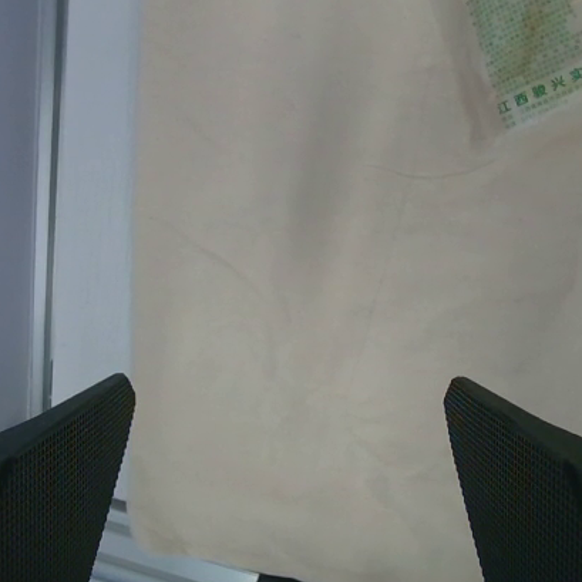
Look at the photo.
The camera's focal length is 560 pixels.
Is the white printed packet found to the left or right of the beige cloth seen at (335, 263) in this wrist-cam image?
right
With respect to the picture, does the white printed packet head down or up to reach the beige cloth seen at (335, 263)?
down
